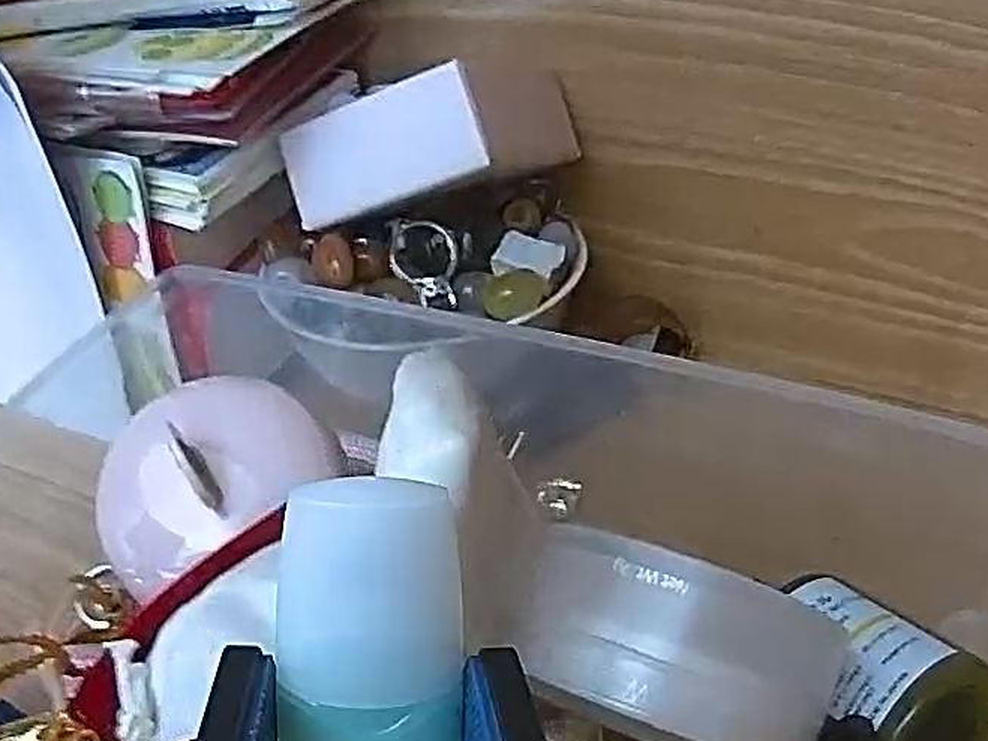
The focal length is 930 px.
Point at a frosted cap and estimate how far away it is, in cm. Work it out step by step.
Position in the image: (371, 629)
Endpoints: (369, 477), (369, 707)
Size in pixels = 707 - 477 = 230 px
Actual size: about 3.0 cm
Depth = focal length * actual size / size in pixels = 930 * 3.0 / 230 = 12.1 cm
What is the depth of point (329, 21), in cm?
29.3
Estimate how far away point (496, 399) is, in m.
0.237
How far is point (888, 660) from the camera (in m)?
0.156
